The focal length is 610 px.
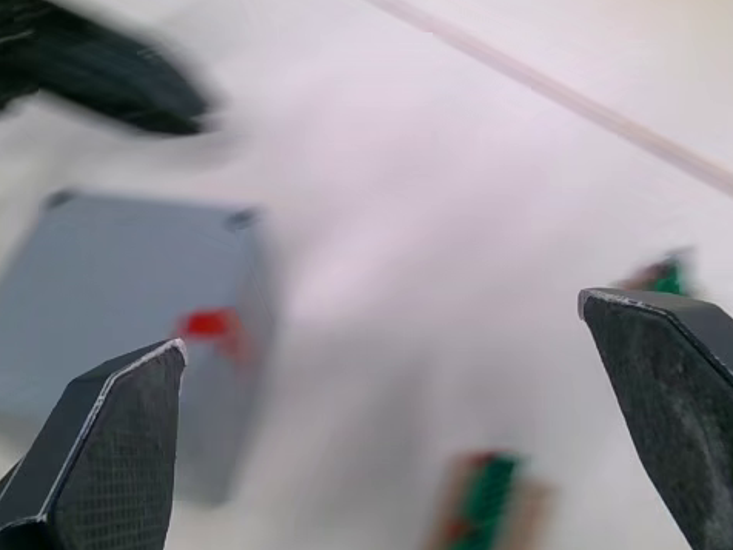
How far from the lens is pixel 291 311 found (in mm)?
226

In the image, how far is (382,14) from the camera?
0.364 m

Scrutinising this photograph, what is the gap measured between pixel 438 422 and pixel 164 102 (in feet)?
0.517

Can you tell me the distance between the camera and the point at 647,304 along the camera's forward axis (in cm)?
8.6

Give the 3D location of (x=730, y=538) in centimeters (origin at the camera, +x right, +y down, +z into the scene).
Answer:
(4.1, 3.0, 6.8)

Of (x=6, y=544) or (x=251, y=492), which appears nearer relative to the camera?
(x=6, y=544)

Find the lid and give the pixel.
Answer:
(105, 296)

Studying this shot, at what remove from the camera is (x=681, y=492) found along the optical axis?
0.078 meters

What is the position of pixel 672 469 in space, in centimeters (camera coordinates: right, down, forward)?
(4.0, 2.6, 7.9)

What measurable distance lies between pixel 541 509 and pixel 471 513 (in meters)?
0.021

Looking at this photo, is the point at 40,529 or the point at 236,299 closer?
the point at 40,529

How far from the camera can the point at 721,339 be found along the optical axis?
7.4 centimetres

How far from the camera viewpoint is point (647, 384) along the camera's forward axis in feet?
0.281

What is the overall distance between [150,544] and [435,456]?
12.8 centimetres

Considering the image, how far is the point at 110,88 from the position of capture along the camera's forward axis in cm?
22.3

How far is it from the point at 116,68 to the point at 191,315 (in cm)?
11.7

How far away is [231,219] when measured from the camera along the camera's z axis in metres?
0.183

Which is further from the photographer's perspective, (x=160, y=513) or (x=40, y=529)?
(x=160, y=513)
